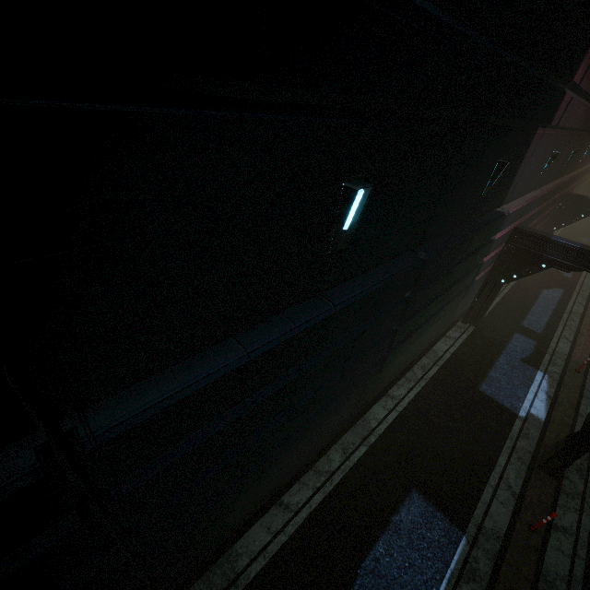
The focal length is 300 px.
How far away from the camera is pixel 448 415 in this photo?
9.93 meters

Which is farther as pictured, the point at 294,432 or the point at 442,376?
the point at 442,376

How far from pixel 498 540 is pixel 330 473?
4225 millimetres

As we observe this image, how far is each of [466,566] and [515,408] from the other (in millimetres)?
5868

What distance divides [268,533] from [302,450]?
6.22 ft

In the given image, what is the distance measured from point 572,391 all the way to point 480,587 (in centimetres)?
883

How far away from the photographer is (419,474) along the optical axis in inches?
324

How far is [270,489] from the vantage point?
691 cm

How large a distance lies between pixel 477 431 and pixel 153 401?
34.5 feet

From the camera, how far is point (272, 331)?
357 centimetres

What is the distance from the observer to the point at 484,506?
7.74 m

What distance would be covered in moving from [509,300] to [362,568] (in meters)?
15.7

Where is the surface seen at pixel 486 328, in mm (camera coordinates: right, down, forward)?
(9220, 1622, 14219)

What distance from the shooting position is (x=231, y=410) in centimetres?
369

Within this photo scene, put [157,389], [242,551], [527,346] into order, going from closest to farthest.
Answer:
[157,389]
[242,551]
[527,346]

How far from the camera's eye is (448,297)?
9.38 m

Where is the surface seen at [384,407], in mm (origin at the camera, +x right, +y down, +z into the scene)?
(3018, 3761, 9906)

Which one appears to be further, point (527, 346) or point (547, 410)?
point (527, 346)

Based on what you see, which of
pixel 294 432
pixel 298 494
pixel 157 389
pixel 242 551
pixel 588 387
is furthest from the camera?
pixel 588 387

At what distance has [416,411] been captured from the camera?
32.5 ft

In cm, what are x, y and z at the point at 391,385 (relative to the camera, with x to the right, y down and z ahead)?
(349, 329, 1068)

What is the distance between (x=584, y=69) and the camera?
23.9 feet
